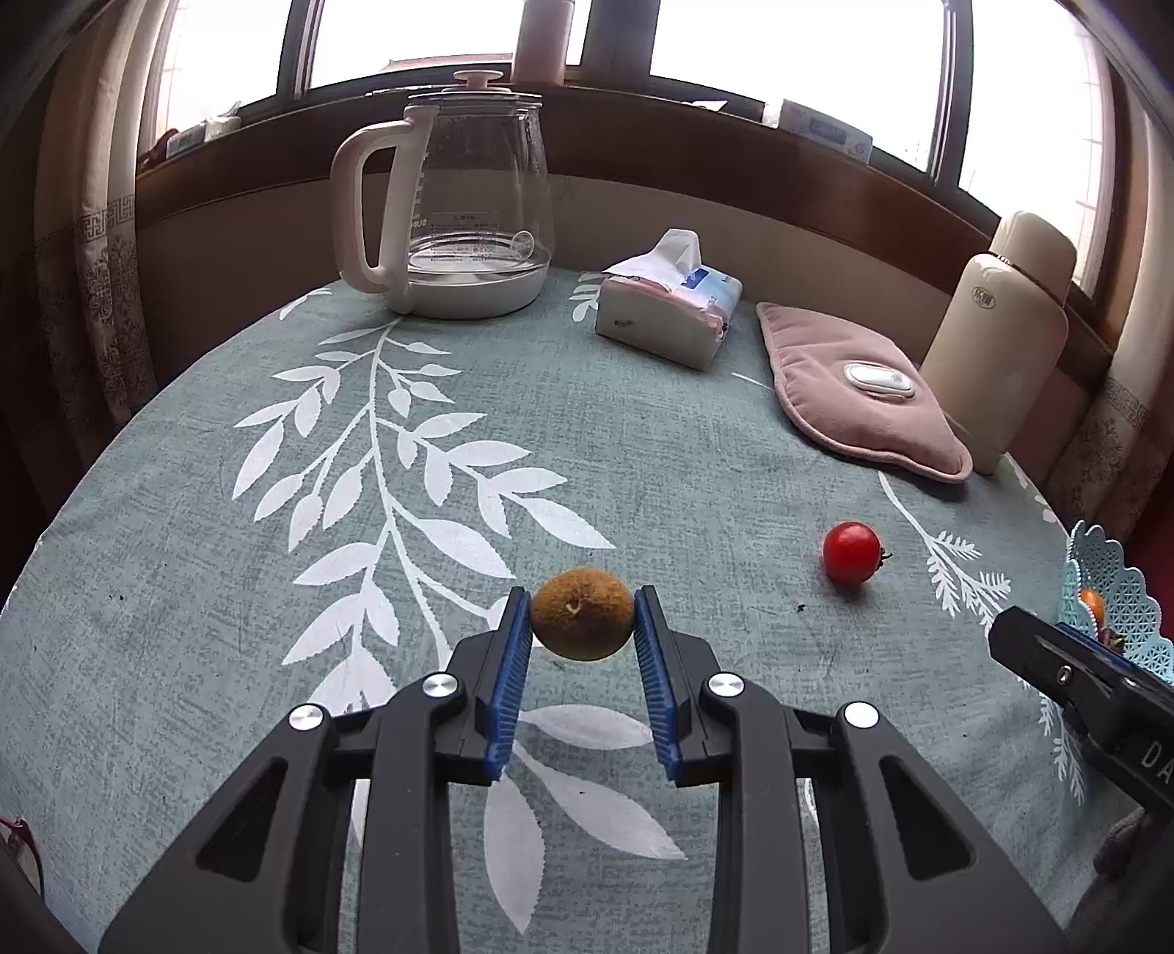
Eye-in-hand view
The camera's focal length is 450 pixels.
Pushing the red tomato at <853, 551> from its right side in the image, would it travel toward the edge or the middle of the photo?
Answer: the middle
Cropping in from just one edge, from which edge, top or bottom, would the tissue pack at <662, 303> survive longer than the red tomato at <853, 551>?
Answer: bottom
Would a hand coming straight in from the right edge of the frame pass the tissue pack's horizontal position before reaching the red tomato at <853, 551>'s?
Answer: no
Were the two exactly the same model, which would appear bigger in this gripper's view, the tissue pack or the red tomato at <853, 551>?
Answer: the red tomato
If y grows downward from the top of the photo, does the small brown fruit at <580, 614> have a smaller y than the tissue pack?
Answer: no
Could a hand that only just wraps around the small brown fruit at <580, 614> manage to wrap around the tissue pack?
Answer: no
